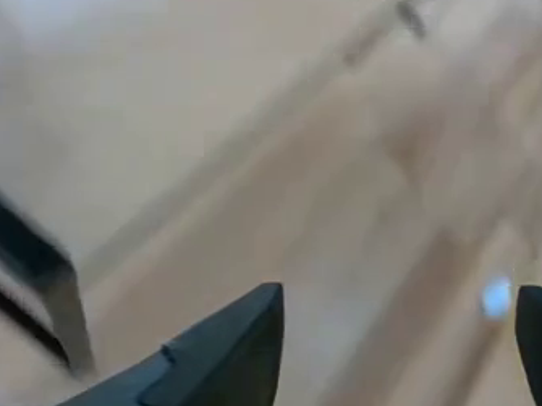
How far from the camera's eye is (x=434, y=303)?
0.377 m

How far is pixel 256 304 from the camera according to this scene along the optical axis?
9.4 cm

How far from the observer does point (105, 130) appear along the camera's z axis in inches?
8.04

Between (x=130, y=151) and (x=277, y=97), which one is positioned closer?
(x=130, y=151)

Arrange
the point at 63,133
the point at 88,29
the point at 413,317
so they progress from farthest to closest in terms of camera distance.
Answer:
the point at 413,317, the point at 88,29, the point at 63,133

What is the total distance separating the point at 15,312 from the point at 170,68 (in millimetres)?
184

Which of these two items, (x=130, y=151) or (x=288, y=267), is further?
(x=288, y=267)

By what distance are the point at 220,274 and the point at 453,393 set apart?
0.606 ft

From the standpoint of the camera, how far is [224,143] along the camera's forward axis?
214 millimetres

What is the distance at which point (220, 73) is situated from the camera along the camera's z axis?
227mm

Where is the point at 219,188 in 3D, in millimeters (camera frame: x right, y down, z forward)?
(-34, -10, 373)

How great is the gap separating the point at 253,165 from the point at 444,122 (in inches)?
7.21

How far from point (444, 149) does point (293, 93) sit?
0.804 ft

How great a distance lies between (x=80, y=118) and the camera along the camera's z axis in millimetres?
203

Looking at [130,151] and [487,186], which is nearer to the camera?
[130,151]

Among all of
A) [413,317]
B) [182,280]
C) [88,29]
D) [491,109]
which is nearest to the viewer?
[88,29]

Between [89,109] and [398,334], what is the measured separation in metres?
0.256

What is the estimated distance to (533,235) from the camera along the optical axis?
42.3 centimetres

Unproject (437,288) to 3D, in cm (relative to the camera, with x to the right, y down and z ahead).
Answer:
(12.6, 6.5, 38.2)

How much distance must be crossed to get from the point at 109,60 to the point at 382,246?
23.9 cm

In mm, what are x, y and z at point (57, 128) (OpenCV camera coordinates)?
(-74, -26, 200)

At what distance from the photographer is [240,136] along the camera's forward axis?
0.217m

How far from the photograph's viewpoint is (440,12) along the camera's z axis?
1.679 feet
